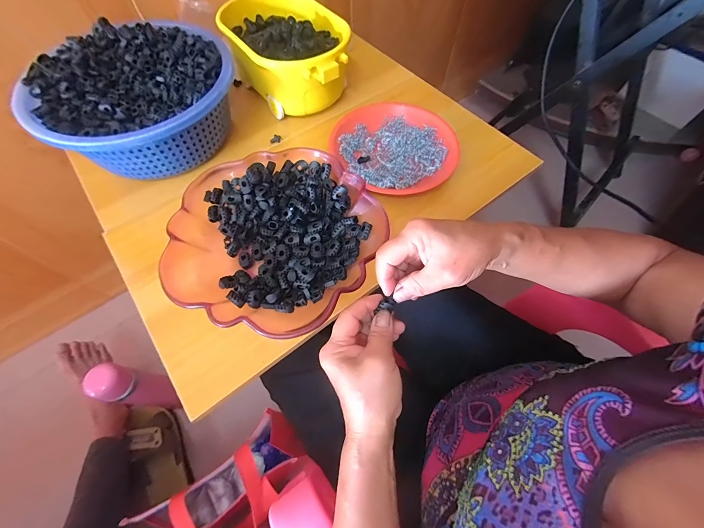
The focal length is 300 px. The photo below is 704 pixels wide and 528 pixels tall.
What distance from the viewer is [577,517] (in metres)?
0.175

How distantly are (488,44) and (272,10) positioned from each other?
44.01 inches

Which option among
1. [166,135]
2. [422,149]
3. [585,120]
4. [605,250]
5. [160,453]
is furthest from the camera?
[585,120]

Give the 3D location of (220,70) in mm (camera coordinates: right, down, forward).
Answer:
(-188, -277, 436)

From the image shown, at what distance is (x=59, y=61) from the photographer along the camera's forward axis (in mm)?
423

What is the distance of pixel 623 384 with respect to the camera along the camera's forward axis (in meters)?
0.212

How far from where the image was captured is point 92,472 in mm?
577

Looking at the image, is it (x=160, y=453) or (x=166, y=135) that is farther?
(x=160, y=453)

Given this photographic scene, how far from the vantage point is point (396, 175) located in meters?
0.450

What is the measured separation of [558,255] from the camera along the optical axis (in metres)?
0.291

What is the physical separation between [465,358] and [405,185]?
10.76 inches

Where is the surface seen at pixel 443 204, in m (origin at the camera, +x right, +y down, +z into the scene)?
(0.142, -0.092, 0.470)

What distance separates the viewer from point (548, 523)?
182 mm

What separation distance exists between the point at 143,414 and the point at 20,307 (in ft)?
1.325

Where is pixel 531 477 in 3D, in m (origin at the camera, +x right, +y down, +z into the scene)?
(0.122, 0.145, 0.206)

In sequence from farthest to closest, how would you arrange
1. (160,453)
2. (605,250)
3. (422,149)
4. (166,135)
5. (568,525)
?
(160,453), (422,149), (166,135), (605,250), (568,525)

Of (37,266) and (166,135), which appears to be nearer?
(166,135)

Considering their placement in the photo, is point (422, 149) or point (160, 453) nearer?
point (422, 149)

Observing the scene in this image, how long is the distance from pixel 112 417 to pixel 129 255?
0.506 metres

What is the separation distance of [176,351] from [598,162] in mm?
1490

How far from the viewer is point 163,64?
439mm

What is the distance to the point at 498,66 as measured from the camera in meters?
1.340

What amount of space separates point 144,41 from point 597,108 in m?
1.456
